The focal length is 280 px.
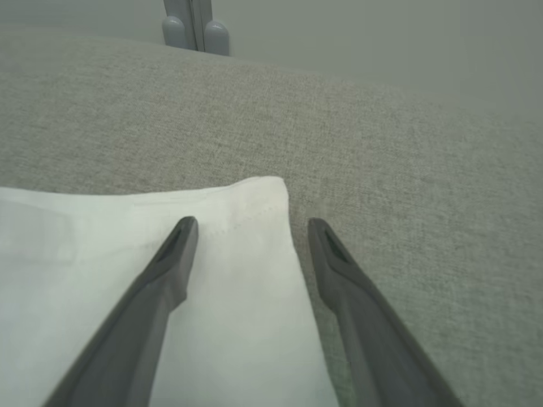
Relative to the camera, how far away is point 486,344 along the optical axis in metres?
0.101

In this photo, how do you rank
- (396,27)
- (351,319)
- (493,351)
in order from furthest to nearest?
(396,27)
(493,351)
(351,319)

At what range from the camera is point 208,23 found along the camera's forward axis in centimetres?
42.4

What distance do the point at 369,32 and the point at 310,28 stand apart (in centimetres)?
8.2

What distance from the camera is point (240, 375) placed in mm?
80

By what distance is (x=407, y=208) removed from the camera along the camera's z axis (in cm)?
12.6

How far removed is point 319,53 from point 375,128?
0.342 m

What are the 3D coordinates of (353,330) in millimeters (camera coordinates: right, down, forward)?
(20, 31, 71)

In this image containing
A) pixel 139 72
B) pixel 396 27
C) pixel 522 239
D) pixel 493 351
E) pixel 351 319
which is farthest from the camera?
pixel 396 27

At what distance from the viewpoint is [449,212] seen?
129 mm

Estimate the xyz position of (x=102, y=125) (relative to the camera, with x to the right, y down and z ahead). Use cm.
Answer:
(-8.3, -3.8, 12.8)

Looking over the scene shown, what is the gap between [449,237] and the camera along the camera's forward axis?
0.122m

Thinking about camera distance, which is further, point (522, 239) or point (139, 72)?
point (139, 72)

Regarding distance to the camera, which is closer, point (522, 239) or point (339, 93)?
point (522, 239)

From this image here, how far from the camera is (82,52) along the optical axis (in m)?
0.166

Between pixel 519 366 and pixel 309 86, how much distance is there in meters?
0.159

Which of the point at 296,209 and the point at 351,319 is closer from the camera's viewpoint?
the point at 351,319

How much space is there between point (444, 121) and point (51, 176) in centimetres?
20.6

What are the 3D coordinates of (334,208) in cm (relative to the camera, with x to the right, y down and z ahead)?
(2.6, 0.2, 12.0)

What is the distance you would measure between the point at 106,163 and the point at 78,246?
0.131 ft

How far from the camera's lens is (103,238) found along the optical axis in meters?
0.097

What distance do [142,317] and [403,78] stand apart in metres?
0.501

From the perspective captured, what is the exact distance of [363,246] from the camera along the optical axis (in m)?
0.113
